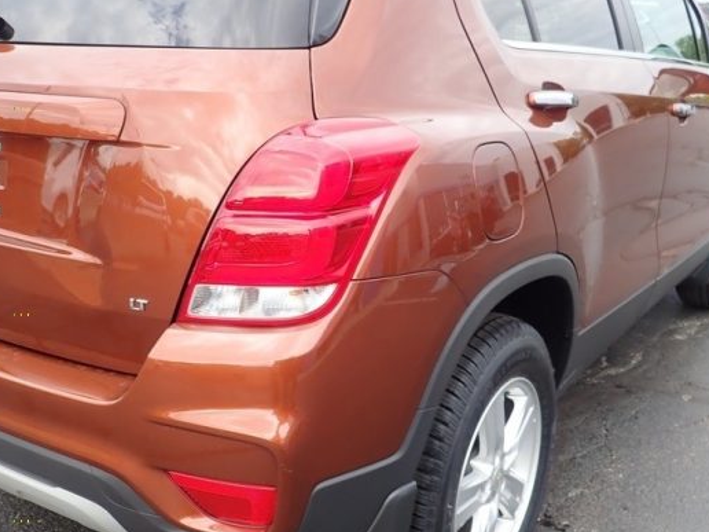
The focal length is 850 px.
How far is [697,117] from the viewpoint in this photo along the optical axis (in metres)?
3.48

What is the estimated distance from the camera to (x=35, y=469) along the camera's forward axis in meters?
1.84

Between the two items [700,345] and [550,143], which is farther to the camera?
[700,345]

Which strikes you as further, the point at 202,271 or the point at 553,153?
the point at 553,153

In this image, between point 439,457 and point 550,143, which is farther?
point 550,143

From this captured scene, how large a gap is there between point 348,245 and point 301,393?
300 mm

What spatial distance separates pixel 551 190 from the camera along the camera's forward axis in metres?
2.28

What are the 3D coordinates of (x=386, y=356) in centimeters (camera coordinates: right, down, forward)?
(6, 18, 175)

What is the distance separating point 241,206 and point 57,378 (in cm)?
59

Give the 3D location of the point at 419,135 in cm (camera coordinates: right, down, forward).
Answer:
(14, -28, 181)

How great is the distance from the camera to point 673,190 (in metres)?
3.31

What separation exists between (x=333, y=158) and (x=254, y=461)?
0.60 metres

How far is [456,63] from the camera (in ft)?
6.69

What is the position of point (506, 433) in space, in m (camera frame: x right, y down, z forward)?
(0.41, 0.45, 2.36)

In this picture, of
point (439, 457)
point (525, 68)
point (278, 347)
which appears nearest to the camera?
point (278, 347)

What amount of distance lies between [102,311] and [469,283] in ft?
2.65

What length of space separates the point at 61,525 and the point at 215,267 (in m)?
1.43

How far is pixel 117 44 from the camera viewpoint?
6.06 ft

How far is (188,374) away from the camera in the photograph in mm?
1648

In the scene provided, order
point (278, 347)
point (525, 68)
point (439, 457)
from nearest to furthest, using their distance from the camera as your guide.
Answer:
point (278, 347) → point (439, 457) → point (525, 68)

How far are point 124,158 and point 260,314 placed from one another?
43cm

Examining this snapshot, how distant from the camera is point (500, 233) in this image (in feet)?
6.70

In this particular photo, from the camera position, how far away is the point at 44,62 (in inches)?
73.3
